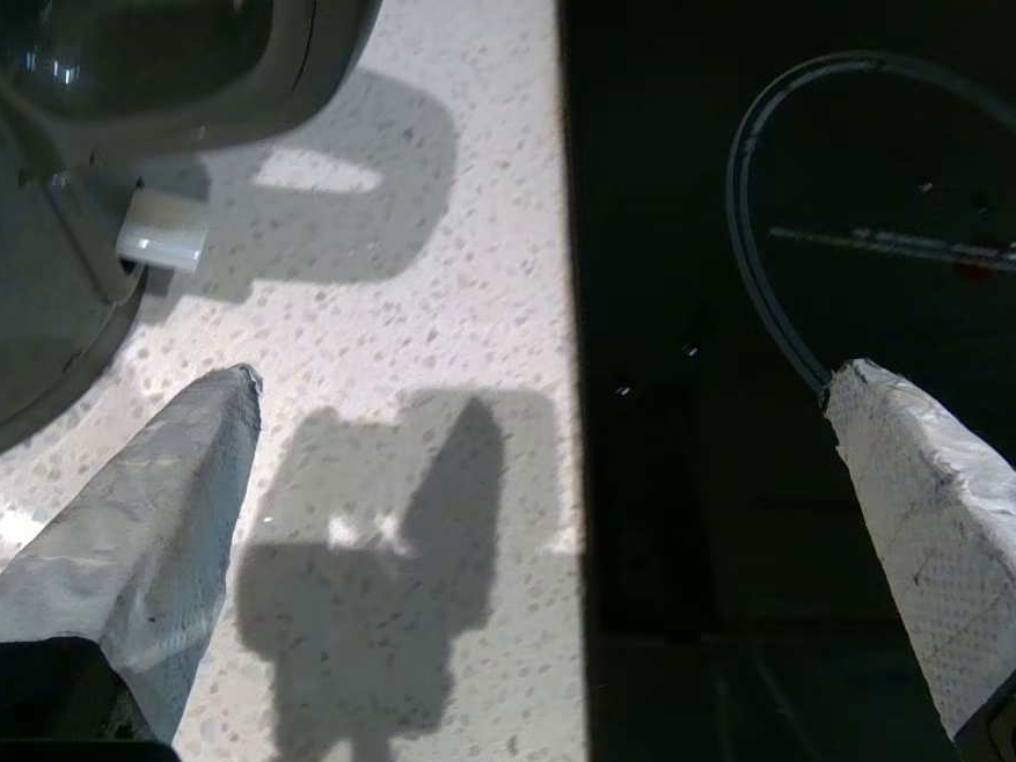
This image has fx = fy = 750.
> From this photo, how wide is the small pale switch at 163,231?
1.8cm.
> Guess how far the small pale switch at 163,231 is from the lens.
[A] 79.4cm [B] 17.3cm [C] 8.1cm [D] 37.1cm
[B]
